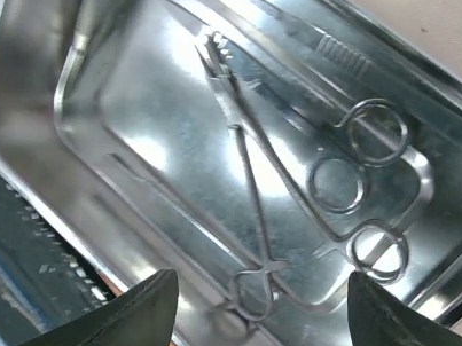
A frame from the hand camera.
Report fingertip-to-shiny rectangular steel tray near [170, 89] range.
It's 0.126 m.
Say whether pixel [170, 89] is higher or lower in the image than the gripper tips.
In the image, pixel [170, 89] appears higher than the gripper tips.
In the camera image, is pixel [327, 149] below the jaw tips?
No.
